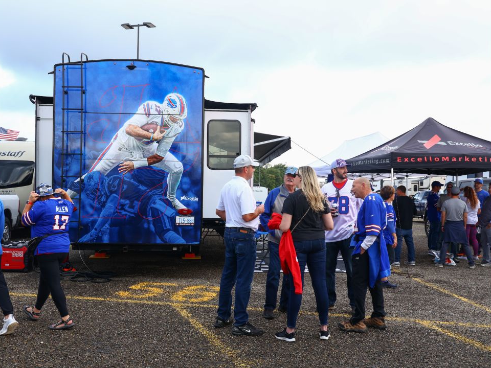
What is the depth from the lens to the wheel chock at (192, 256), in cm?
860.2
